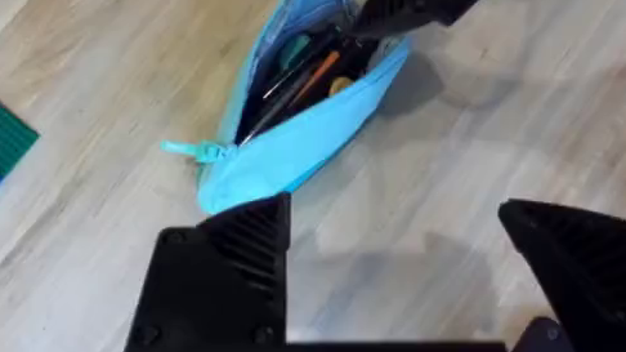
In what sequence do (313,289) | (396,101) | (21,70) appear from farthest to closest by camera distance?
(21,70), (396,101), (313,289)

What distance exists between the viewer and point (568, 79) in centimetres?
46.1

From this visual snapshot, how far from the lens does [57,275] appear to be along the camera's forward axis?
443mm

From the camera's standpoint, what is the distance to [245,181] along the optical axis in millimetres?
390

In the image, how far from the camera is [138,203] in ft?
1.490

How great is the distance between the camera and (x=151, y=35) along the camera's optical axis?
0.495 m

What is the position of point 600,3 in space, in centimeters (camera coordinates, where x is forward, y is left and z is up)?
(47.7, -28.3, 17.0)

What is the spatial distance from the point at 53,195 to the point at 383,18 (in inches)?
14.61

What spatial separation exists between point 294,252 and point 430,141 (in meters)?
0.167

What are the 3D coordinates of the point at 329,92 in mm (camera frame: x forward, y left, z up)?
(433, -15, 77)

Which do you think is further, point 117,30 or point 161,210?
point 117,30

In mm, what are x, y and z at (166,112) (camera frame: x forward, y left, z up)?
(474, 150, 65)

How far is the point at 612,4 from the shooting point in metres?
0.476

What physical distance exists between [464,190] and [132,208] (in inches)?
12.55

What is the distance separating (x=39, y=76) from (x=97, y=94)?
0.071 metres

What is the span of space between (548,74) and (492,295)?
0.218 meters

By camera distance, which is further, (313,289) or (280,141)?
(313,289)

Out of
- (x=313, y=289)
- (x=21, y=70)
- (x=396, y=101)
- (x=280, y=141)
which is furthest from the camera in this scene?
(x=21, y=70)

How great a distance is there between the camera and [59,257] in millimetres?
446

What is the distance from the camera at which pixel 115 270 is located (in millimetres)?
441

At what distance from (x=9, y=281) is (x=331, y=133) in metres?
0.345

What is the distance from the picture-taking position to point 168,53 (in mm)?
489

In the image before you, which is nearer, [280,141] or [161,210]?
[280,141]
